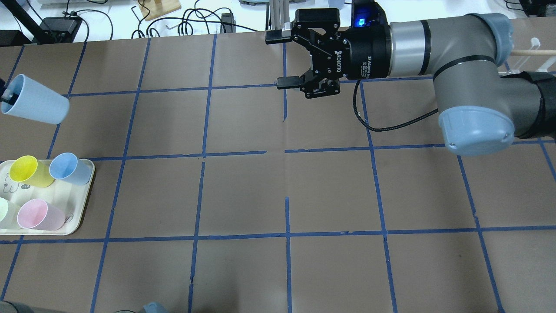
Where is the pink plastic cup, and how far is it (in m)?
(33, 213), 0.801 m
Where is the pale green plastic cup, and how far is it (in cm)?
(10, 221), 77.5 cm
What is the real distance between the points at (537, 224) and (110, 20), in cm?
163.0
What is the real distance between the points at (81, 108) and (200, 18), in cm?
55.2
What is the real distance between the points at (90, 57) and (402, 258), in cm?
120.2
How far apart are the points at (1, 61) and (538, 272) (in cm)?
177.3
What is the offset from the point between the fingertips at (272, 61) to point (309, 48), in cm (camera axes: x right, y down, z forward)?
5.2, -0.5, -4.7
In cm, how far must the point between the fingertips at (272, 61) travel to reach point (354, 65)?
12.7
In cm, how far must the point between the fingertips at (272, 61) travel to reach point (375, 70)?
15.6
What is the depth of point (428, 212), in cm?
79.6
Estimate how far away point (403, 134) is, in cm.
88.3
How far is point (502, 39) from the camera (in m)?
0.387
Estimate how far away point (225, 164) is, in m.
0.876
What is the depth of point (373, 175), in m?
0.839
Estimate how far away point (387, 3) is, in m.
1.217
